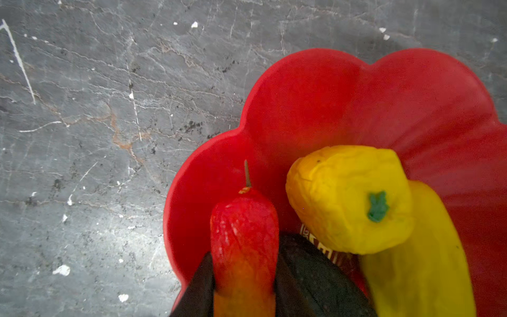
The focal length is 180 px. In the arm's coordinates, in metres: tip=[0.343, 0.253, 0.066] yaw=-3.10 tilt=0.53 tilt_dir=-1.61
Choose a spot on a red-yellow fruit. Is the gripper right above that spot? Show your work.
Red-yellow fruit: at (244, 233)
Going straight down, the gripper lands at: (243, 258)
Error right in the image ≈ 0.000 m
Error up in the image ≈ 0.020 m
Image right, in the arm's axes = (cos(yaw), sin(yaw)) = (cos(-3.10), sin(-3.10)) = (-0.999, -0.042)
Image up, in the arm's axes = (-sin(yaw), cos(yaw)) = (0.042, -0.999)
Move = error right × image right + error up × image up = 0.000 × (-0.999, -0.042) + 0.020 × (0.042, -0.999) = (0.001, -0.020) m
Goal = tip + move = (0.343, 0.253) + (0.001, -0.020) = (0.344, 0.233) m
Length of the move = √(0.001² + (-0.020)²) = 0.02002 m
Lined up (within 0.02 m)? 0.02002 ≥ 0.02, so no
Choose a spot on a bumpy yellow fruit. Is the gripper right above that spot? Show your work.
Bumpy yellow fruit: at (349, 197)
Going straight down, the gripper lands at: (243, 258)
Error right in the image ≈ 0.056 m
Error up in the image ≈ 0.030 m
Image right, in the arm's axes = (cos(yaw), sin(yaw)) = (cos(-3.10), sin(-3.10)) = (-0.999, -0.042)
Image up, in the arm's axes = (-sin(yaw), cos(yaw)) = (0.042, -0.999)
Move = error right × image right + error up × image up = 0.056 × (-0.999, -0.042) + 0.030 × (0.042, -0.999) = (-0.055, -0.032) m
Goal = tip + move = (0.343, 0.253) + (-0.055, -0.032) = (0.288, 0.221) m
Length of the move = √((-0.055)² + (-0.032)²) = 0.064 m
Lined up (within 0.02 m)? 0.064 ≥ 0.02, so no
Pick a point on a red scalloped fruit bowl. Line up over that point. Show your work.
Red scalloped fruit bowl: at (357, 95)
Going straight down, the gripper lands at: (243, 258)
Error right in the image ≈ 0.080 m
Error up in the image ≈ 0.091 m
Image right, in the arm's axes = (cos(yaw), sin(yaw)) = (cos(-3.10), sin(-3.10)) = (-0.999, -0.042)
Image up, in the arm's axes = (-sin(yaw), cos(yaw)) = (0.042, -0.999)
Move = error right × image right + error up × image up = 0.080 × (-0.999, -0.042) + 0.091 × (0.042, -0.999) = (-0.076, -0.094) m
Goal = tip + move = (0.343, 0.253) + (-0.076, -0.094) = (0.267, 0.159) m
Length of the move = √((-0.076)² + (-0.094)²) = 0.121 m
Lined up to begin with (within 0.02 m)? 0.121 ≥ 0.02, so no
